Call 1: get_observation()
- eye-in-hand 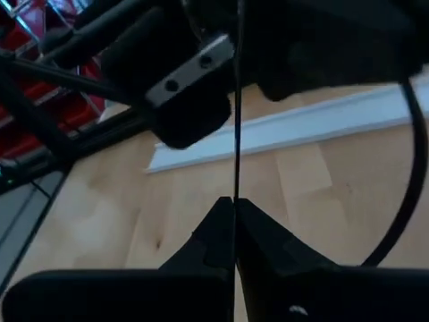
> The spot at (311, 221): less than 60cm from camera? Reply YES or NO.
YES
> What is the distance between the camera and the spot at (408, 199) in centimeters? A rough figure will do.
21
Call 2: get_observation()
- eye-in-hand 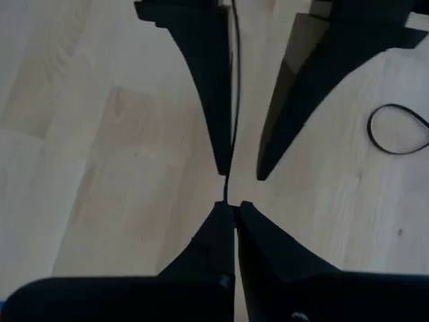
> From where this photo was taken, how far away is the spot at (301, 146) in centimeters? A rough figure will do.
30
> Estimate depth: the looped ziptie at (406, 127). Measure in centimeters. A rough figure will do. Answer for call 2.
32
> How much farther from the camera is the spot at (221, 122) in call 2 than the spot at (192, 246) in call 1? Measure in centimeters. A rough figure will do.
6
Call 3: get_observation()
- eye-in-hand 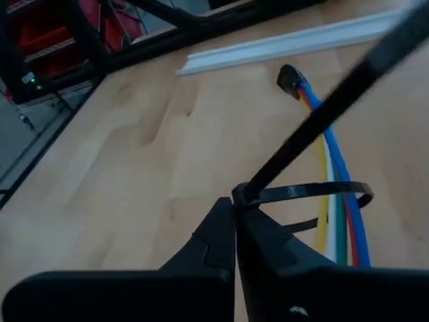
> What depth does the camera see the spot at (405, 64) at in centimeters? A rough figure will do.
30
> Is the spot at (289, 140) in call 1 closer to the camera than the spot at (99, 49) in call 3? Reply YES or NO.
YES
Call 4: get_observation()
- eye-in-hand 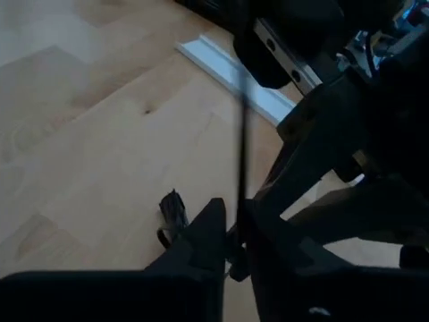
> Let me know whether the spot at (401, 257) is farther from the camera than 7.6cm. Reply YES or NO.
YES
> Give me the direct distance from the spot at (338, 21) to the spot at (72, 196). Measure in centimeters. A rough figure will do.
19
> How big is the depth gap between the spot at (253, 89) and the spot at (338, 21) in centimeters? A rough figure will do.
24
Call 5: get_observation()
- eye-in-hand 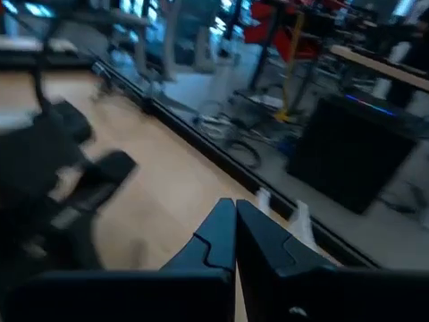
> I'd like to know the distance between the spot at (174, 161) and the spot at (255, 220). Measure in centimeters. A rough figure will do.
35
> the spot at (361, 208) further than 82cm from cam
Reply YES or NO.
YES
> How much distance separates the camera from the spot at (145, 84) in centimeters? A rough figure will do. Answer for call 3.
50
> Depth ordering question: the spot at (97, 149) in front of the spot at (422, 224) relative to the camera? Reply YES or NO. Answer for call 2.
YES
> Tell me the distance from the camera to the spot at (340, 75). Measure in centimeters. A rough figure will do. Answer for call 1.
10
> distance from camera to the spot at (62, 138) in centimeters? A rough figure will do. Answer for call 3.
46
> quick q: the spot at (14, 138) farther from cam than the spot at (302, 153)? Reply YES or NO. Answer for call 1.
YES
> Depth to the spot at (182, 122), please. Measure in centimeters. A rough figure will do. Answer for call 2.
28
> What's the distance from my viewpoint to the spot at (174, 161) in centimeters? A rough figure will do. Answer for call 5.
43
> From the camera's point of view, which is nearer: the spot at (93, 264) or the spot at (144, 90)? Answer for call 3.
spot at (93, 264)
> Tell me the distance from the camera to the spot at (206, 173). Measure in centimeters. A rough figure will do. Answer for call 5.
43
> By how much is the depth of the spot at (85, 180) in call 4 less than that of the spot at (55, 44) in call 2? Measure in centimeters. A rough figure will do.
6
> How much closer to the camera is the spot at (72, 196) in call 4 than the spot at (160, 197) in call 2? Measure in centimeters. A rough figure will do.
7
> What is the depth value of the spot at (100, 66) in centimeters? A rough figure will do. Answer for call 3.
59
